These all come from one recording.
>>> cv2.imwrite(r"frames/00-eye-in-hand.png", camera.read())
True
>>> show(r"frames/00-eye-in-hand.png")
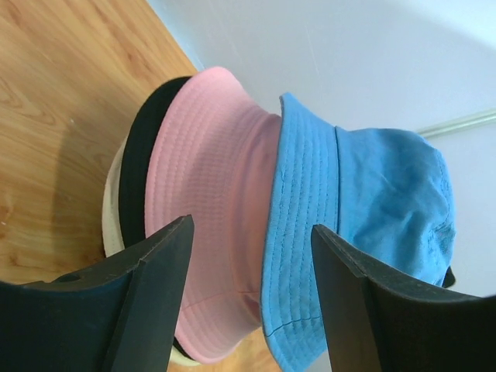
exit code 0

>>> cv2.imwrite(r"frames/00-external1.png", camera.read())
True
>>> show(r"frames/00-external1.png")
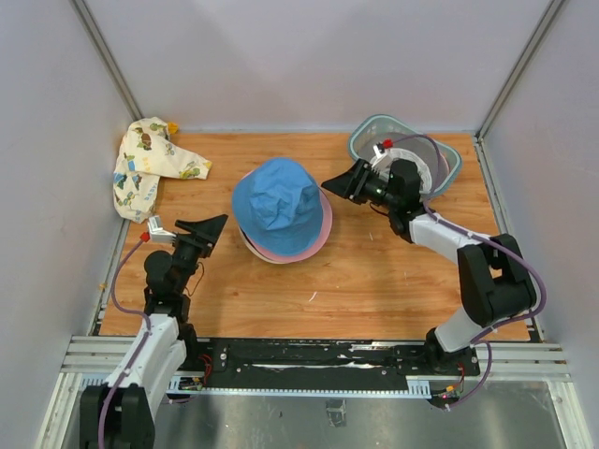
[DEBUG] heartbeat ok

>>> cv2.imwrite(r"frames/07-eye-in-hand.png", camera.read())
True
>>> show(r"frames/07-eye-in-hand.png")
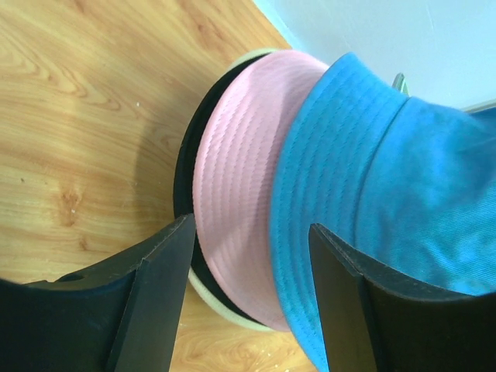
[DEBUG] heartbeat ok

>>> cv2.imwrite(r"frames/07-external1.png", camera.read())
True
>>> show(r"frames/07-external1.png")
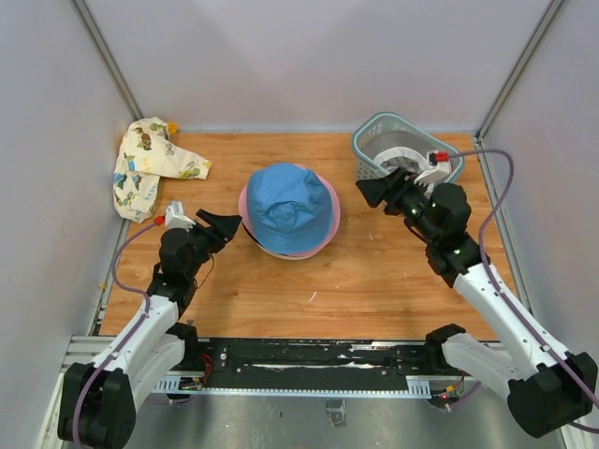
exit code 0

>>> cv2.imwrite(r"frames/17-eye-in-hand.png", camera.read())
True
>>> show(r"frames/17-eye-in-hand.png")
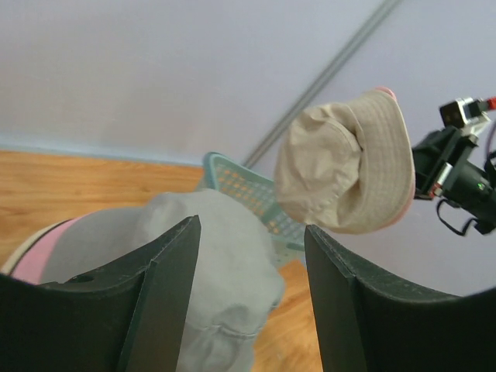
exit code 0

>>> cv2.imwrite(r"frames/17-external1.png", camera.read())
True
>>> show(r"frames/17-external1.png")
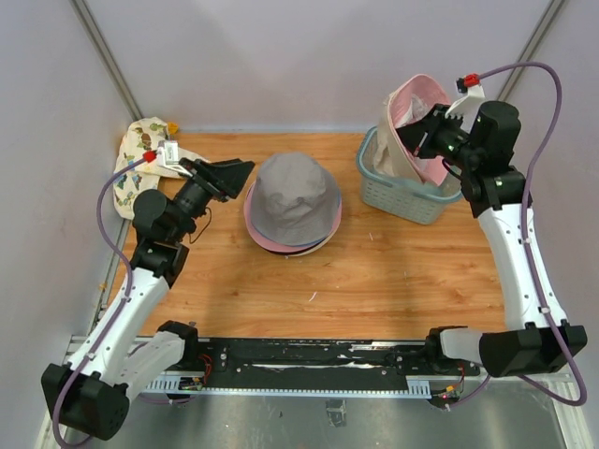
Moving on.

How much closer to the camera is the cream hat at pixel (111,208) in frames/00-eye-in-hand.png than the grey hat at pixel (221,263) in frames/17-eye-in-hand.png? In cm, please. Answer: 3.5
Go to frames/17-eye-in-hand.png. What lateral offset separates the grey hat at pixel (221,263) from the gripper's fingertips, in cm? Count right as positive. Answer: -2.5
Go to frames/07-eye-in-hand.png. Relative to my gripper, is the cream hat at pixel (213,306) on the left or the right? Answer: left
